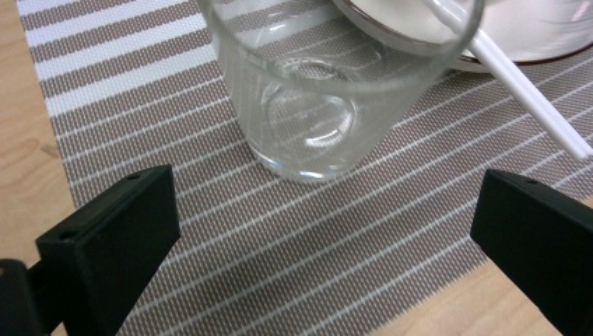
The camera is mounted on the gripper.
Operator: Please tell me the depth of the spot at pixel (326,94) as seen from the camera.
Robot: 7 centimeters
Operator: I need the actual distance from the spot at pixel (522,48) to the spot at pixel (557,178), not the on-screen one.
Robot: 7 centimeters
Operator: is the spot at pixel (30,41) further away than 7 centimeters from cam
Yes or no?
Robot: yes
Operator: quick check: the spot at pixel (557,178) or the spot at pixel (523,247) closer to cam?
Robot: the spot at pixel (523,247)
Operator: What depth does the camera see the spot at pixel (396,144) at?
Robot: 16 centimeters
Operator: Estimate the camera's range to the spot at pixel (522,48).
Robot: 16 centimeters
Operator: Let me know the depth of the spot at pixel (459,167).
Robot: 15 centimeters
